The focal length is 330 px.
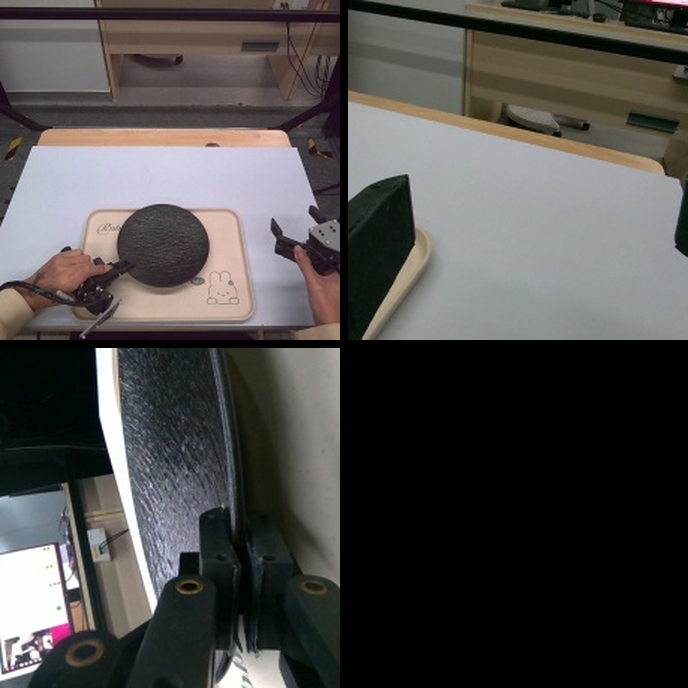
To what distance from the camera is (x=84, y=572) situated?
4.028 ft

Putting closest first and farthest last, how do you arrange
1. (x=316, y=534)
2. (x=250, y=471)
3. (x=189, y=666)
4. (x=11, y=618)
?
1. (x=189, y=666)
2. (x=316, y=534)
3. (x=250, y=471)
4. (x=11, y=618)

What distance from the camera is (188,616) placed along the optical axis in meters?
0.067

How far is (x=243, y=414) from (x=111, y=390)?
14.27 inches

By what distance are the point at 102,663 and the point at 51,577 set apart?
6.030ft

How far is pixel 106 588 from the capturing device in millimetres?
1567

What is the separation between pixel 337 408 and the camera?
92mm

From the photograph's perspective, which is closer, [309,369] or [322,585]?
[322,585]

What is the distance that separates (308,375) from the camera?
0.100 meters

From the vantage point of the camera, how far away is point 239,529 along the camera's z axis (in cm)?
9.8

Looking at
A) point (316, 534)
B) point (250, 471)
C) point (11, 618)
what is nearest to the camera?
point (316, 534)

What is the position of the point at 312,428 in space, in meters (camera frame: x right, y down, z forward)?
(0.047, -0.030, 0.102)

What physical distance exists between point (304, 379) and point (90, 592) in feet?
3.877

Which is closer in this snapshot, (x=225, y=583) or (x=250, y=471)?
(x=225, y=583)

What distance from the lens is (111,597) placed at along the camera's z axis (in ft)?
5.086

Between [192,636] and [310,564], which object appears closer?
[192,636]

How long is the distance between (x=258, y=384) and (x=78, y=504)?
4.240ft

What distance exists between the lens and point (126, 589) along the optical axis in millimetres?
1570

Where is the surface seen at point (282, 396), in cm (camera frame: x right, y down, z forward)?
(4.1, -4.4, 11.3)

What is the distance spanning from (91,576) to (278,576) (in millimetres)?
1193

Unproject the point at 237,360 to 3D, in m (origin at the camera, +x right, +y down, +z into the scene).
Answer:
(0.025, -0.059, 0.120)

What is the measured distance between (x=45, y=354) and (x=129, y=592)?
3.473 ft

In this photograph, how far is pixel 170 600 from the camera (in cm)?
7.2
